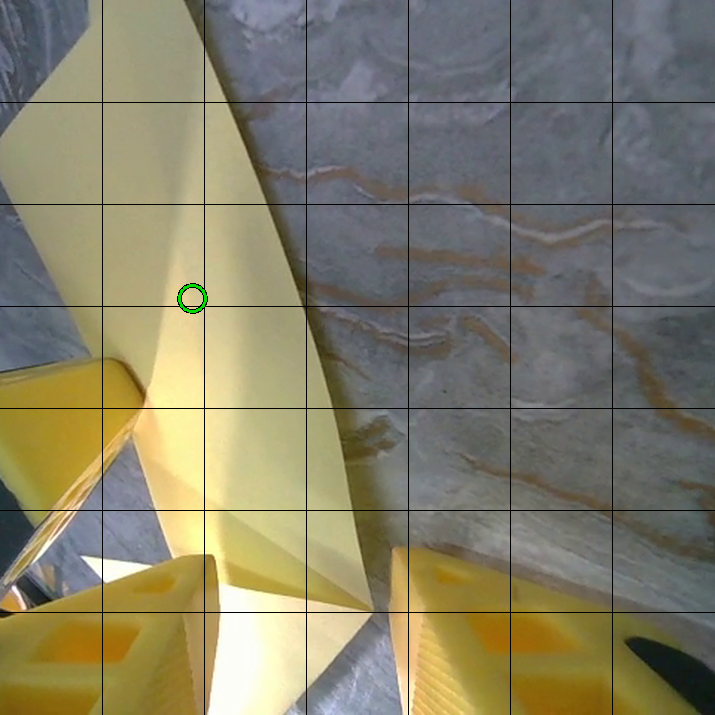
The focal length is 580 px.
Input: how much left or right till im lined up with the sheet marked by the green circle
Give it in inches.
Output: 0.9 to the left
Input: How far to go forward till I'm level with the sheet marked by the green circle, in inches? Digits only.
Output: 1.6
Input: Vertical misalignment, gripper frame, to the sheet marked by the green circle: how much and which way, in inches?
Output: 1.3 up
